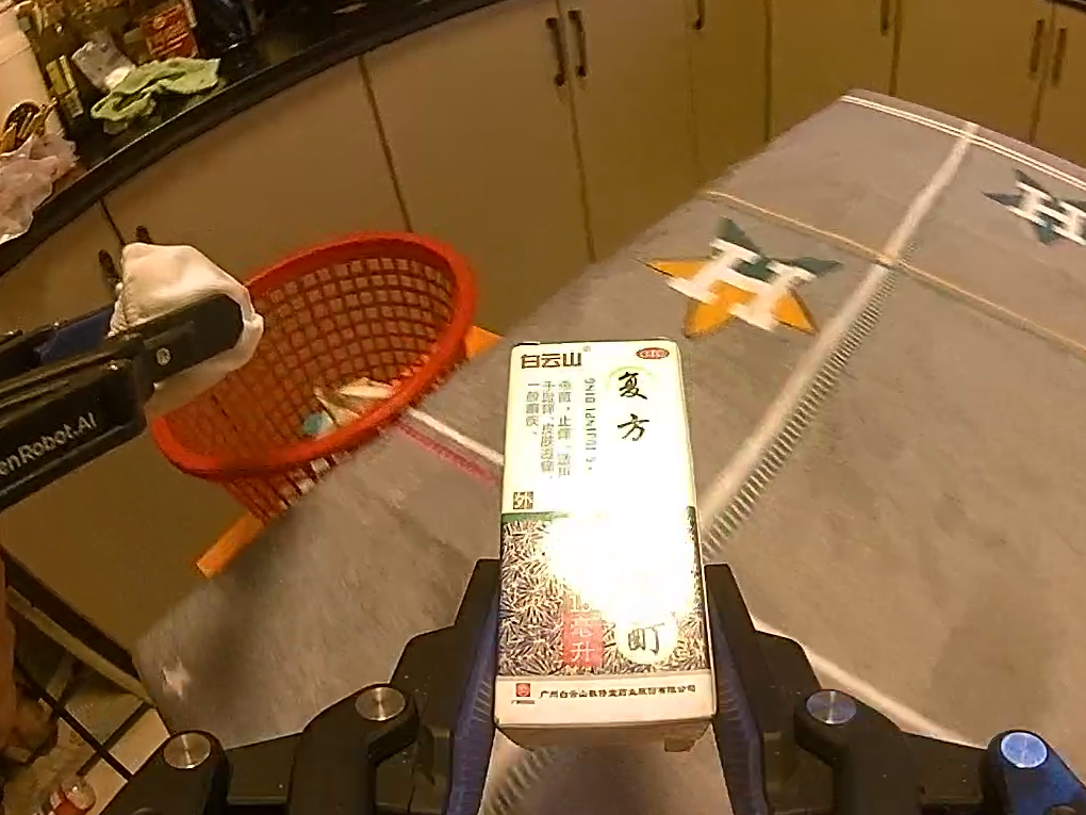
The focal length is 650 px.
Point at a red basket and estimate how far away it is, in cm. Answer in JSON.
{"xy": [355, 357], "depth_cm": 46.3}
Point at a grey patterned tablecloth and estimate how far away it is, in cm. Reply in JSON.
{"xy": [983, 421], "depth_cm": 26.4}
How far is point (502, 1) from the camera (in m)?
0.869
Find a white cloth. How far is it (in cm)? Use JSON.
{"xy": [174, 277], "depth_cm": 18.1}
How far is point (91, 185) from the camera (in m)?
0.540
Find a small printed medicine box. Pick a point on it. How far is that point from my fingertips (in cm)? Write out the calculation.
Where the fingertips would meet: at (601, 590), depth ≈ 12.9 cm
Small printed medicine box: at (605, 527), depth ≈ 10.8 cm
Ahead = object depth - fingertip depth = 10.8 - 12.9 = -2.1 cm
Right of the fingertips ≈ 0.0 cm
Down from the fingertips ≈ -1.7 cm
Total distance = sqrt(ahead^2 + right^2 + down^2) = sqrt((-2.1)^2 + 0.0^2 + (-1.7)^2) = 2.7 cm
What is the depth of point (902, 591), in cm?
21.6
